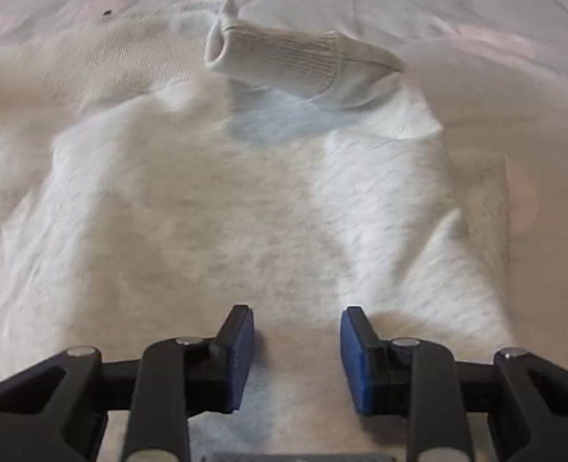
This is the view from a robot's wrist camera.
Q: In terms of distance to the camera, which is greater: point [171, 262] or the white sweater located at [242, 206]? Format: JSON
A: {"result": "white sweater located at [242, 206]"}
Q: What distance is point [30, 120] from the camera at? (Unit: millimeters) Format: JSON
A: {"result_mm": 288}
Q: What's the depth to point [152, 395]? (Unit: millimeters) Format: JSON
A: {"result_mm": 77}
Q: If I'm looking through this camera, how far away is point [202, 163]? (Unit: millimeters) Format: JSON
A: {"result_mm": 243}
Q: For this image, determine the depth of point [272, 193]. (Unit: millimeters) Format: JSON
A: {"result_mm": 228}
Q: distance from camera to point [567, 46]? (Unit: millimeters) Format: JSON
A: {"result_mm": 366}
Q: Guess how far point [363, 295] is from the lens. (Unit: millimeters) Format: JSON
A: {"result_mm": 167}
